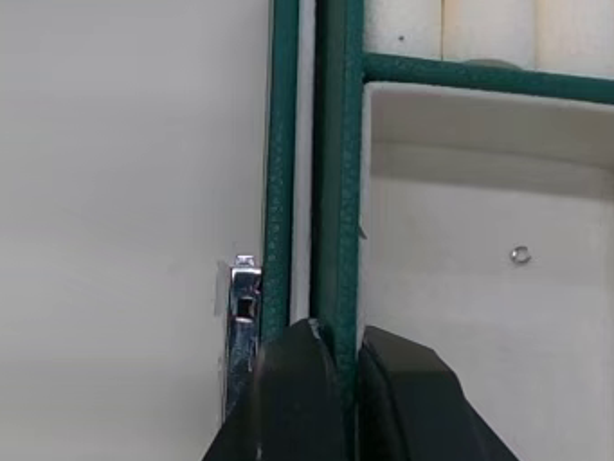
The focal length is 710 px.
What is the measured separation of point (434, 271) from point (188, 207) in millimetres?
67

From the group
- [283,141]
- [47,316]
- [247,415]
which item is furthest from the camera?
[47,316]

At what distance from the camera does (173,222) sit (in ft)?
0.542

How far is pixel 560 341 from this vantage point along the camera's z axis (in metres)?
0.123

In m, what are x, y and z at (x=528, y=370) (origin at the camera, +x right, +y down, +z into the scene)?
(0.038, 0.024, 0.121)

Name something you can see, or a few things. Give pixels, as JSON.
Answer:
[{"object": "small silver clasp", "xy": [238, 330]}]

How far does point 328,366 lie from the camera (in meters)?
0.080

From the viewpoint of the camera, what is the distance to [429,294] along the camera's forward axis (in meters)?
0.122

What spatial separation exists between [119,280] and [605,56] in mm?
108

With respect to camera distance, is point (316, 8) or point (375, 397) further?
point (316, 8)

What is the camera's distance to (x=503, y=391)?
120 millimetres

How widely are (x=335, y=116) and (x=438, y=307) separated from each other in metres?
0.039

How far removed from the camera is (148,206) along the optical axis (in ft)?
0.544

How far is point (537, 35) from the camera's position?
0.120 m

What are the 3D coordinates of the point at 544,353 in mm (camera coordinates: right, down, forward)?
(41, 22, 122)

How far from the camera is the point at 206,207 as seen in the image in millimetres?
167

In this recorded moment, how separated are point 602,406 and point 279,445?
3.00 inches

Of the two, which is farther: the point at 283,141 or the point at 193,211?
the point at 193,211
